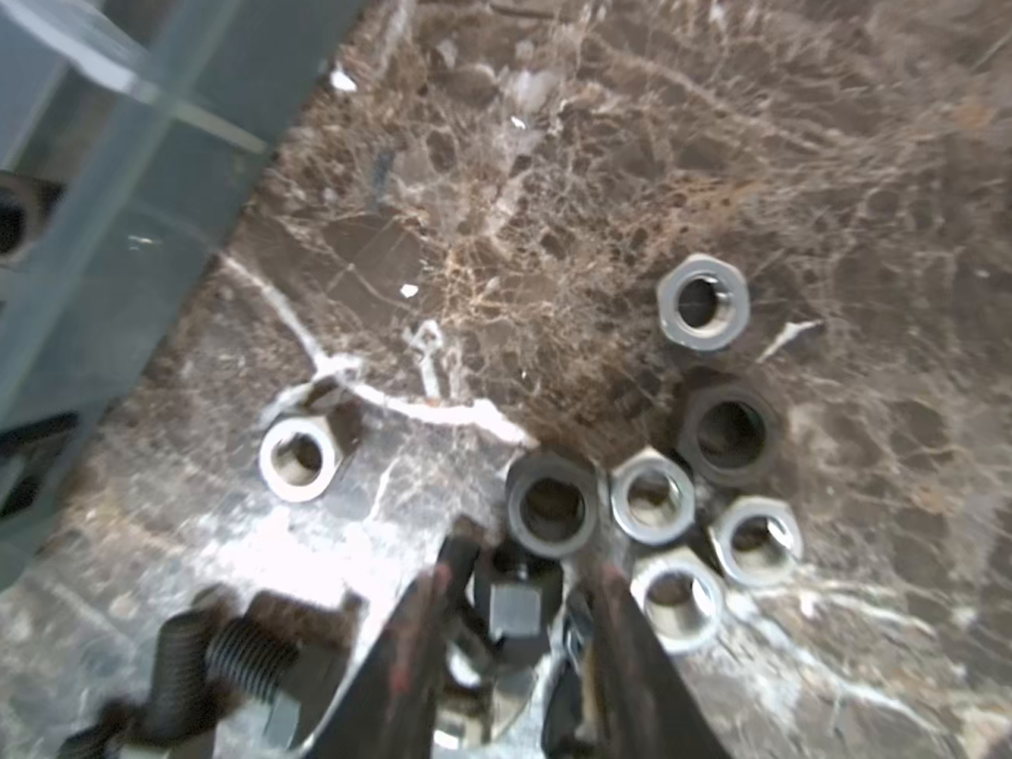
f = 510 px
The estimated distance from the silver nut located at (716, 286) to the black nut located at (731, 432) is 0.035 m.
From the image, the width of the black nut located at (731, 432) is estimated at 0.024 m.
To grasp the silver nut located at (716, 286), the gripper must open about 0.022 m.
